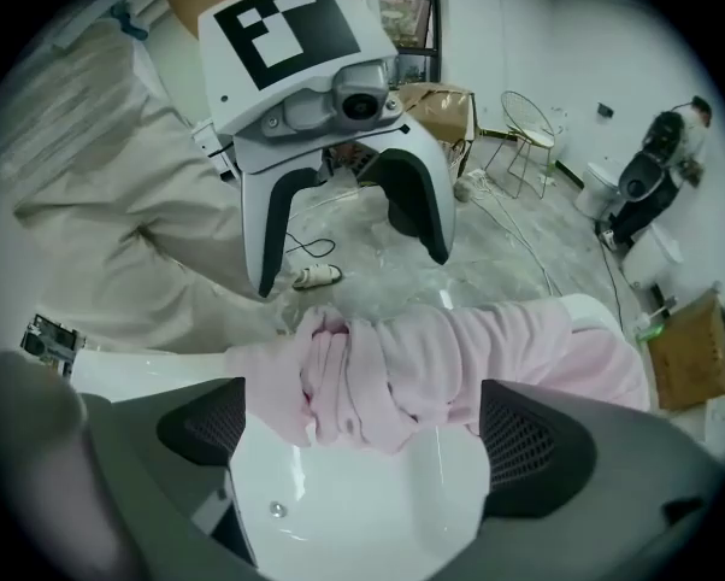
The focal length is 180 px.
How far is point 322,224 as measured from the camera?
1.111 m

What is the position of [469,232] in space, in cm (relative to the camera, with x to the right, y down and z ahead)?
(63.0, -34.6, 96.3)

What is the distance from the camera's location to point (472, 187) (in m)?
1.181

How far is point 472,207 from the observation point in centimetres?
106.6

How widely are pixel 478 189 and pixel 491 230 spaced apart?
470mm

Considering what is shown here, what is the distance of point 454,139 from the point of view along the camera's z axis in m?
0.923

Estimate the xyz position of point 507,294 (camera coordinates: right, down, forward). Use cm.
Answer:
(71.1, 1.8, 75.6)

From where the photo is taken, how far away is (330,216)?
1.143 m

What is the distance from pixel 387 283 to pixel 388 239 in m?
0.291

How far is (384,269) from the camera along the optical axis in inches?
35.39

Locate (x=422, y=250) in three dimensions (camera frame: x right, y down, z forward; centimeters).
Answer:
(31.8, -21.5, 93.3)

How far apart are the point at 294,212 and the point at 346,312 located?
2.883ft

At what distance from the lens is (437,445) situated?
1.331ft

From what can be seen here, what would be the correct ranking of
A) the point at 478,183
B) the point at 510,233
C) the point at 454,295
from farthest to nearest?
the point at 478,183
the point at 510,233
the point at 454,295

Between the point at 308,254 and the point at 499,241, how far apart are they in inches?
44.15

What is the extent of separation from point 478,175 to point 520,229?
0.647 meters

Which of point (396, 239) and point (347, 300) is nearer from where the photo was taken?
point (347, 300)

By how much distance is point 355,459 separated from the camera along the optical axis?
37.2cm

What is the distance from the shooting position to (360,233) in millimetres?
1040

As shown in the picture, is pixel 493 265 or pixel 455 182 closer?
pixel 493 265

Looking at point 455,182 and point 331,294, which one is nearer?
point 331,294

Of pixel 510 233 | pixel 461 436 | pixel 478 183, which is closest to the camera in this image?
pixel 461 436

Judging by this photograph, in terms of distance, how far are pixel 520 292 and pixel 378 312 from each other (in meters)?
0.736
